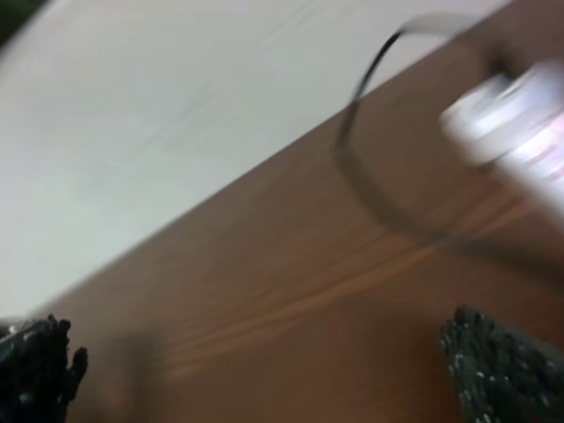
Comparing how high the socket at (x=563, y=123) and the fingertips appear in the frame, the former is higher.
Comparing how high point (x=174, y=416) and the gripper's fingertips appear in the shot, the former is lower.
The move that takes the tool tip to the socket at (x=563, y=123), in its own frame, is 220 millimetres right, 16 millimetres up and 194 millimetres forward.
